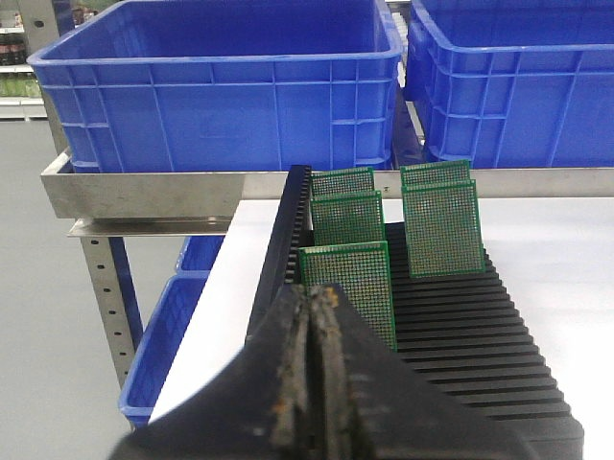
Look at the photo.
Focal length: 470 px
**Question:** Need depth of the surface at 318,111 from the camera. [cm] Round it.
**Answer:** about 55 cm

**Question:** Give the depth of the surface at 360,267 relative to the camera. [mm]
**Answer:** about 314 mm

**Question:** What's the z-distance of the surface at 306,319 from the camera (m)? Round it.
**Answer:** about 0.11 m

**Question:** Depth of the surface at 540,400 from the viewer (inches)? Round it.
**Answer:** about 11 in

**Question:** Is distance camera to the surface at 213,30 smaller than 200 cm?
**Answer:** yep

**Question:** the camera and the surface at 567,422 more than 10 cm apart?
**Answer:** yep

